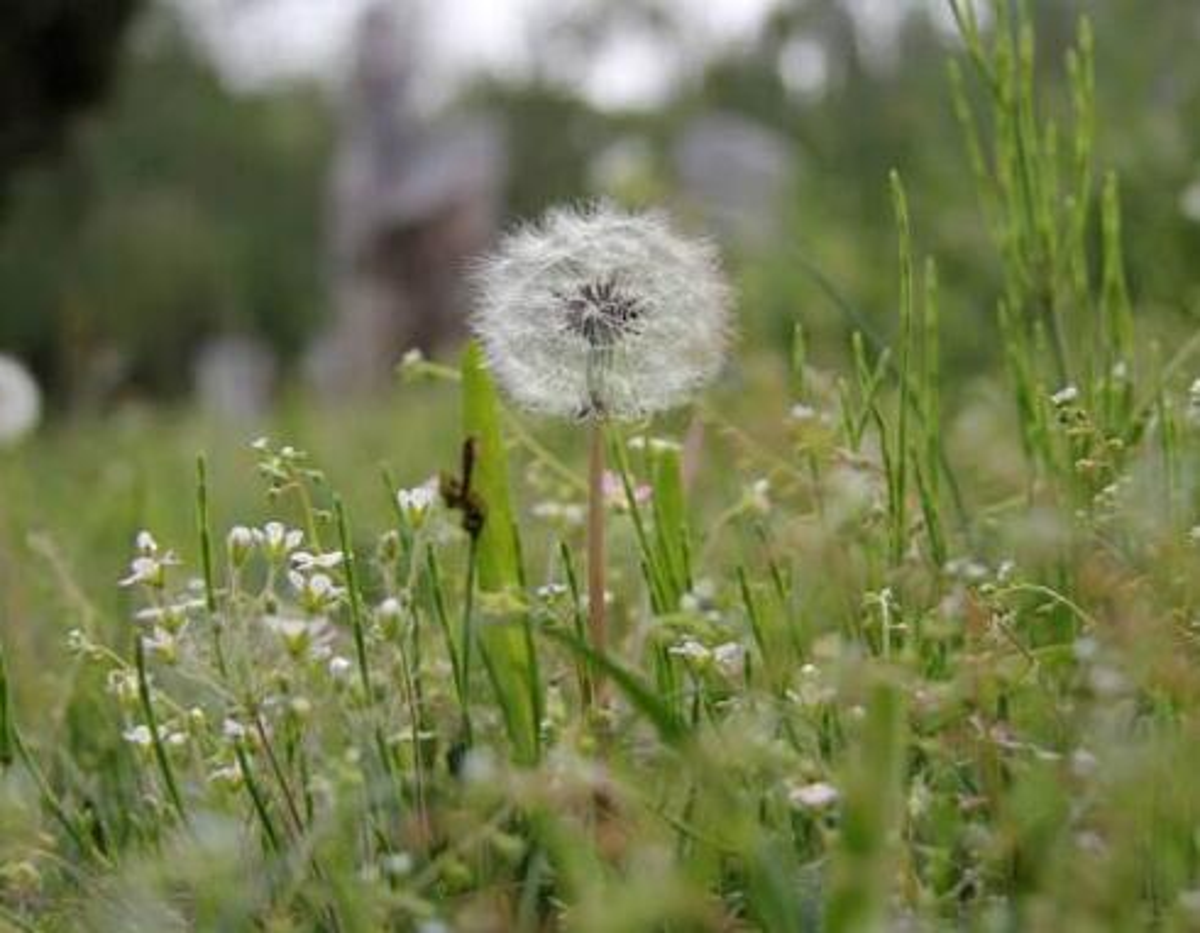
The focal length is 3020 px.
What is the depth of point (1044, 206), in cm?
66.5
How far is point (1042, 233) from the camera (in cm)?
67.3
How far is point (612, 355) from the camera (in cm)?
54.0
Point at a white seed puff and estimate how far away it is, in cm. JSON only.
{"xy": [602, 313], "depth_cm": 54.3}
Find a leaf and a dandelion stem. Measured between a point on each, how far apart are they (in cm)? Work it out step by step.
Leaf: pixel (497, 558), depth ≈ 54.5 cm
Dandelion stem: pixel (595, 540), depth ≈ 51.5 cm
Offset across the image ≈ 1.8 cm
Depth offset = 54.5 - 51.5 = 3.0 cm
Total distance = √(offset across the image² + depth offset²) = √(1.8² + 3.0²) = 3.5 cm
